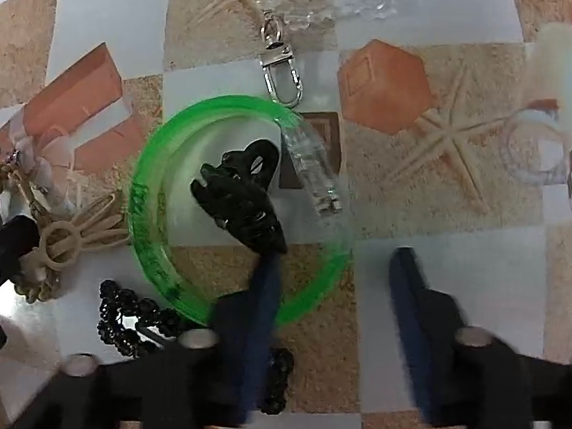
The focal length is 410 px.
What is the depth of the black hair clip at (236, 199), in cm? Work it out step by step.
Real span ≈ 2.8 cm
Edge pixels: (233, 151), (240, 242)
Span in the image = √((240 - 233)² + (242 - 151)²) = 91 px
Distance = focal length · real span / span in the image = 410 · 2.8 / 91 = 12.6 cm
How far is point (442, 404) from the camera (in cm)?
6.3
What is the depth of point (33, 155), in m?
0.146
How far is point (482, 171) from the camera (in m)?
0.127
